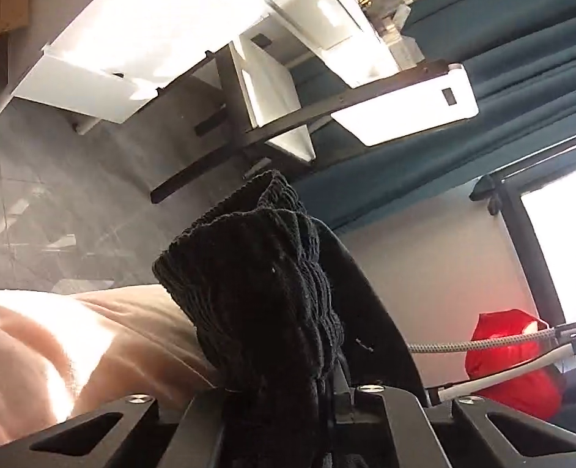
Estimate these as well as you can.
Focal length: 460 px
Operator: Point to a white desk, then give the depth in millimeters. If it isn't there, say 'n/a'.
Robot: [155, 34], 919 mm
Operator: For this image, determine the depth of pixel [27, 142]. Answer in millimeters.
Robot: 1057 mm
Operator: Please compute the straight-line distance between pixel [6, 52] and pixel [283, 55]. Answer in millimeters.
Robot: 1134 mm
